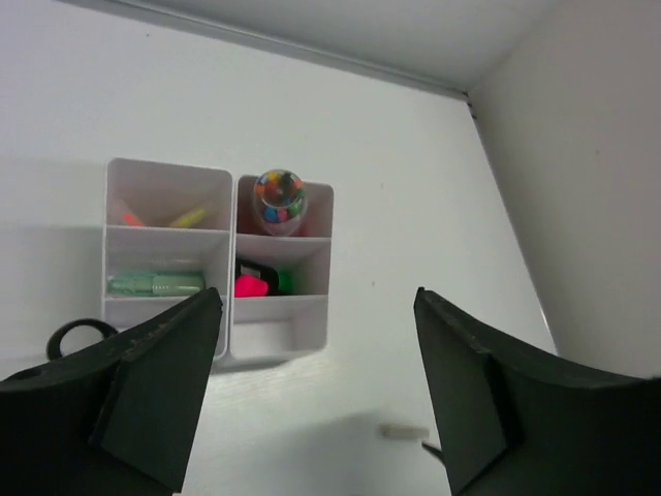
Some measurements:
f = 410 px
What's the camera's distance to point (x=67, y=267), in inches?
14.8 in
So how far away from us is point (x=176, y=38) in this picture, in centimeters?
53.4 cm
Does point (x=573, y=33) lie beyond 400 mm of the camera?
yes
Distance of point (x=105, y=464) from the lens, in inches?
3.0 in
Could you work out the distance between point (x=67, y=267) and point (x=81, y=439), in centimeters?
37.1 cm
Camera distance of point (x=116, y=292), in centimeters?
38.4 cm
